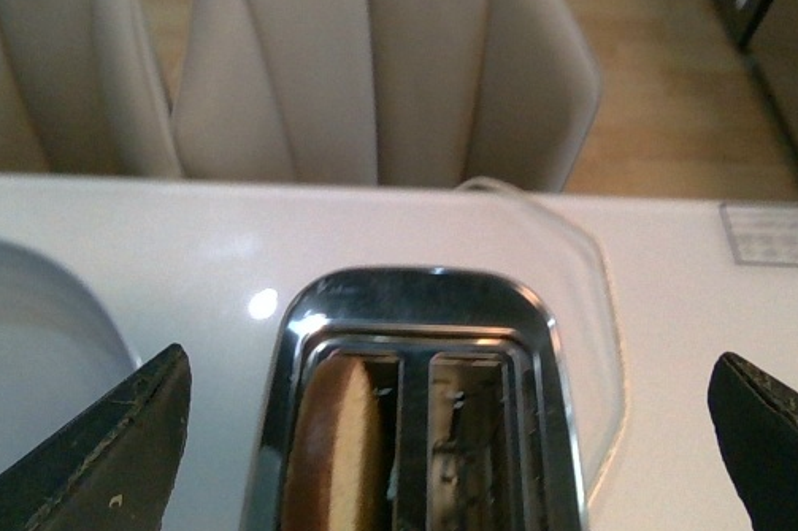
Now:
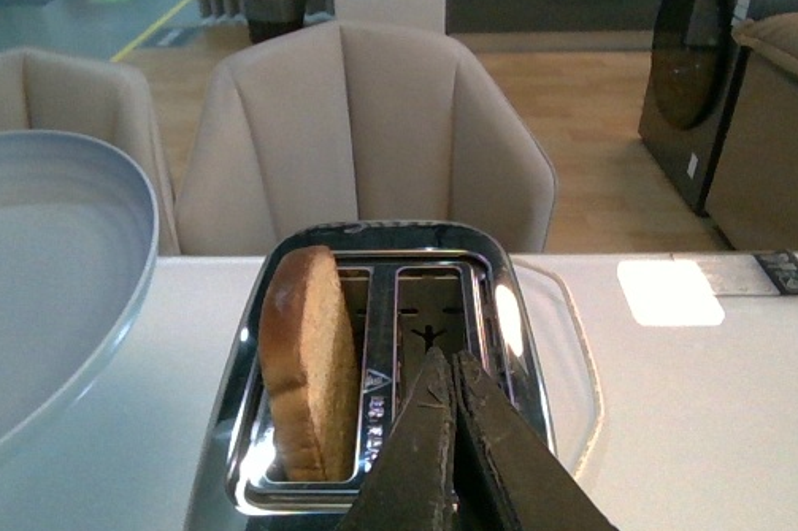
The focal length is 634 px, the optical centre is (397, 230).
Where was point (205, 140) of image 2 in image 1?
[200, 36]
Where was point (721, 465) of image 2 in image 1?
hidden
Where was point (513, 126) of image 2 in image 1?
[559, 19]
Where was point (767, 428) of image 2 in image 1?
hidden
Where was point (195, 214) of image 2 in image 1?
[196, 127]
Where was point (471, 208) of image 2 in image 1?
[502, 108]
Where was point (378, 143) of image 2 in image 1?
[400, 30]
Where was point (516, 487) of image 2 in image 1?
on the gripper
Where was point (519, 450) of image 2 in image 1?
on the gripper
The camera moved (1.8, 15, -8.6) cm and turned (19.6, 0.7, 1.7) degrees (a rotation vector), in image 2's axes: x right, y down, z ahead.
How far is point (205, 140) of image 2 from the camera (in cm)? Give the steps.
Same point in image 1: (200, 36)
Lens distortion: small
Without the rotation = (200, 36) rotated by (-19.6, -0.7, -1.7) degrees = (197, 264)
Disparity in y = 264 − 140 = 124 px
Pixels from centre = 264 − 230 = 34 px
Depth = (focal length × move down − pixels from centre × move ahead) / disparity = (634 × 15 − 34 × (-8.6)) / 124 = (9510 − (-292.4)) / 124 = 9802.4 / 124 = 79.1 cm
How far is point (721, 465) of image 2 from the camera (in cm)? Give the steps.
Same point in image 1: hidden, so can't triangulate
Estimated depth ≈ 47.6 cm
